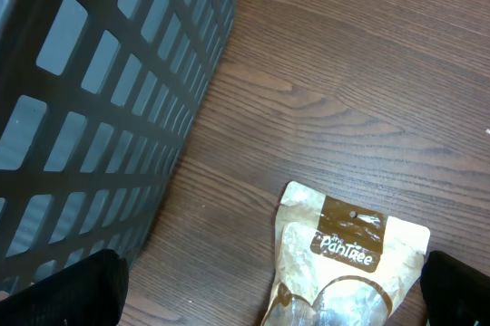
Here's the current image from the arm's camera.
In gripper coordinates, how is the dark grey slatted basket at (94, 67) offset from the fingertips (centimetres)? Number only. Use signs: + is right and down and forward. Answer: (-7.1, -5.5, 5.8)
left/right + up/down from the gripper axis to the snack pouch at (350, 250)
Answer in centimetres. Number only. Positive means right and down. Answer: (8.8, 13.9)
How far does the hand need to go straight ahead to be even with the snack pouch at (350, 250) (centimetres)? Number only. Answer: 16.0
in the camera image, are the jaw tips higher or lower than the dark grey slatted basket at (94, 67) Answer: lower
